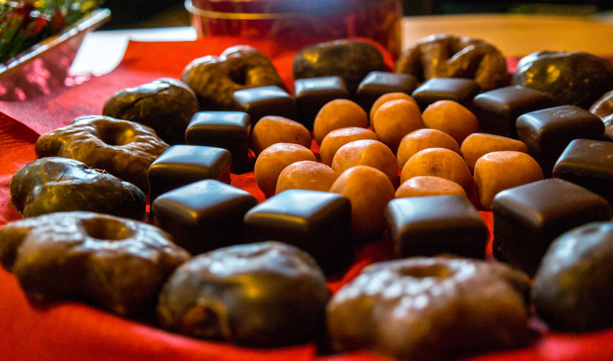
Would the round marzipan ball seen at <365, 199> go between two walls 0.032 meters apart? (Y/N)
Y

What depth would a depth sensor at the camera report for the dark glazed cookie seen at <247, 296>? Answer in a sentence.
The dark glazed cookie seen at <247, 296> has a depth from the camera of 0.181 meters.

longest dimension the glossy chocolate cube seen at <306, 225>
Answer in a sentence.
Along its longest axis, the glossy chocolate cube seen at <306, 225> measures 0.029 meters.

